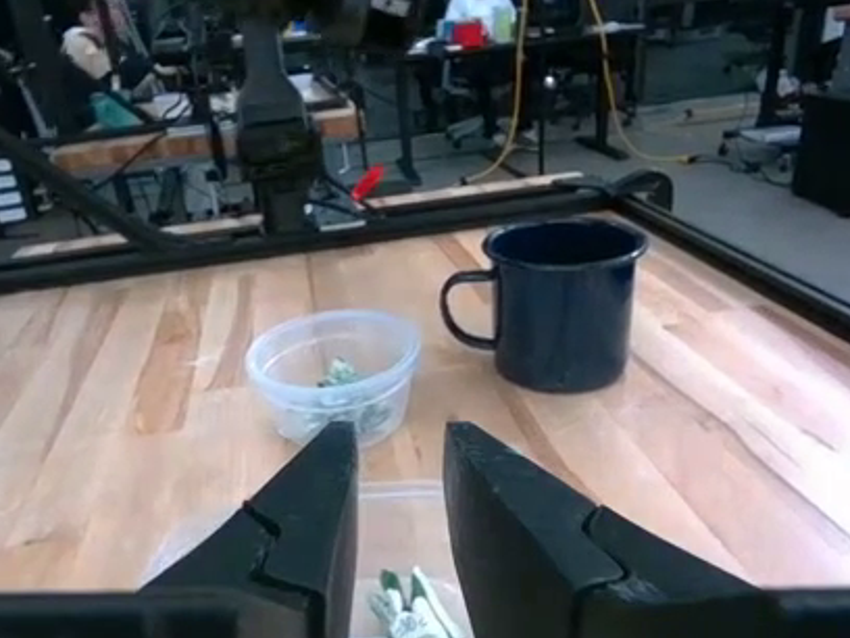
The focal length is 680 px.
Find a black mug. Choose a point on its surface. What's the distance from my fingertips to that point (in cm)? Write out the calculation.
Where the fingertips would meet: at (417, 462), depth ≈ 10.9 cm
Black mug: at (559, 307), depth ≈ 40.9 cm
Forward = object depth - fingertip depth = 40.9 - 10.9 = 30.0 cm
Right of the fingertips ≈ 11.5 cm
Down from the fingertips ≈ -4.2 cm
Distance = sqrt(forward^2 + right^2 + down^2) = sqrt(30.0^2 + 11.5^2 + (-4.2)^2) = 32.4 cm
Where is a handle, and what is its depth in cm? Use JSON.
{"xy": [471, 276], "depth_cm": 45.7}
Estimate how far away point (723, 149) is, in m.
3.650
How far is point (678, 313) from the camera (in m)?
0.520
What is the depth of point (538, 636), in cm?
7.1
